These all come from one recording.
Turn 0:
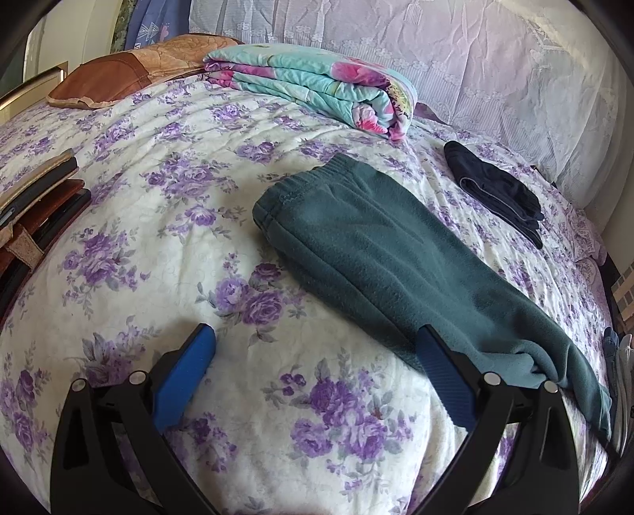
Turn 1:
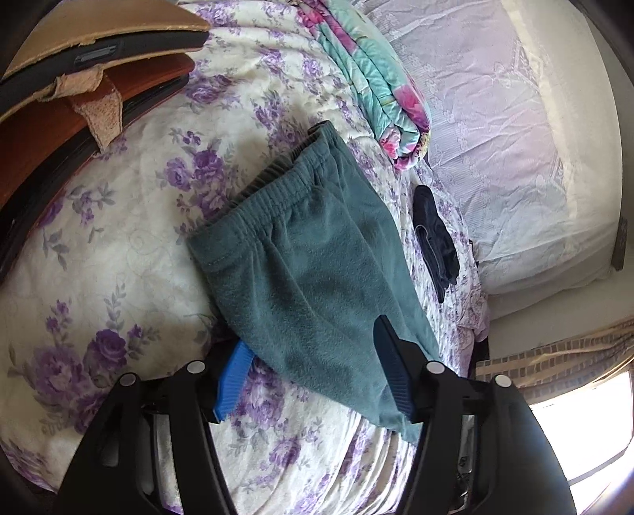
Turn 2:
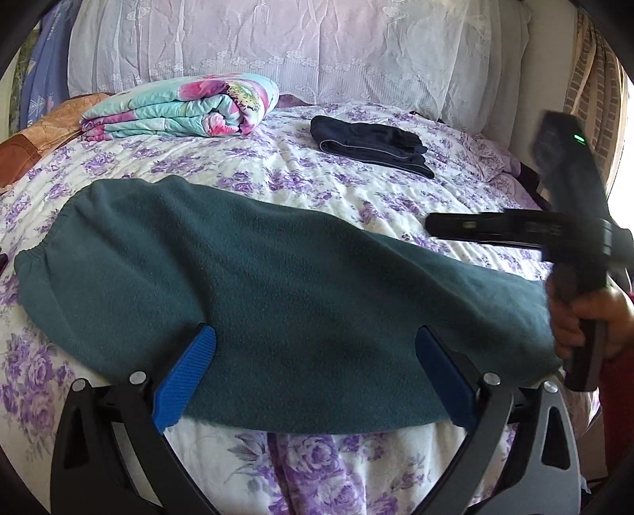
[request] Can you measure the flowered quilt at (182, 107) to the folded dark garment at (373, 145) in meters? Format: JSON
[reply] {"result_m": 0.391}
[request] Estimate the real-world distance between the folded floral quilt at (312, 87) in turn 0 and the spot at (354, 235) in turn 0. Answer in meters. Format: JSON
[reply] {"result_m": 0.369}
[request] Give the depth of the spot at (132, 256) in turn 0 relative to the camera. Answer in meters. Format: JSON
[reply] {"result_m": 0.107}
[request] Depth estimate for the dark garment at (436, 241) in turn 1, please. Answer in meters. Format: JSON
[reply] {"result_m": 0.584}
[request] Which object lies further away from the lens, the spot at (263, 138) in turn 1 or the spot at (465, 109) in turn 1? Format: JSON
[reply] {"result": "spot at (465, 109) in turn 1"}
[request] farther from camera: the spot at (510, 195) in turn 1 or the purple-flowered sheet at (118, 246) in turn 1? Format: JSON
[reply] {"result": "spot at (510, 195) in turn 1"}
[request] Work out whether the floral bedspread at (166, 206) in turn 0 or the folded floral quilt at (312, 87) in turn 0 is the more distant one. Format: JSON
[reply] {"result": "folded floral quilt"}
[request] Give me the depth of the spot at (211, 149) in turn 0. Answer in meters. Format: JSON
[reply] {"result_m": 0.205}
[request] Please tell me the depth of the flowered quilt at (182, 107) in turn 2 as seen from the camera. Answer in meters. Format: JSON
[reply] {"result_m": 0.344}
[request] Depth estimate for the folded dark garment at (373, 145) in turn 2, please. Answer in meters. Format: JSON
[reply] {"result_m": 0.459}
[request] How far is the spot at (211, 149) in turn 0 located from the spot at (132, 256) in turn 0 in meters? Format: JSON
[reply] {"result_m": 0.144}
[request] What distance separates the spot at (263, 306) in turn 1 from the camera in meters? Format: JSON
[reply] {"result_m": 0.108}
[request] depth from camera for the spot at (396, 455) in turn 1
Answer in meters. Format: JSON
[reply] {"result_m": 0.228}
